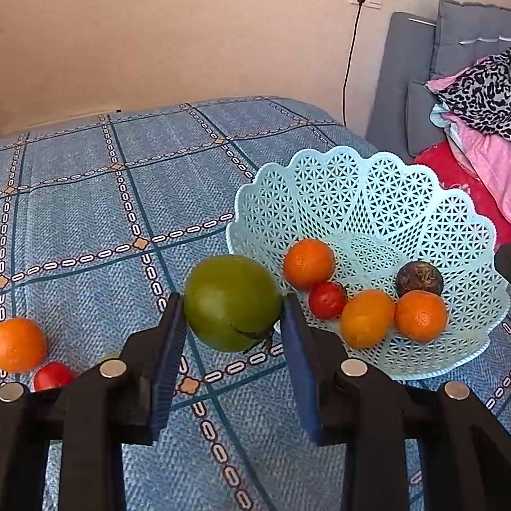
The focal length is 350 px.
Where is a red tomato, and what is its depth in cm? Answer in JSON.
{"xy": [326, 296], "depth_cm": 23.0}
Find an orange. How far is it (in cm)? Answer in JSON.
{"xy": [17, 342], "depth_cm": 17.9}
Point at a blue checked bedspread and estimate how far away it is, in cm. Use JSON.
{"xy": [73, 227], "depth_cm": 29.6}
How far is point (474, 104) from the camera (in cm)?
110.9
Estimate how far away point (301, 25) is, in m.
1.142
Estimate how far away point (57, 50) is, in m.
0.888
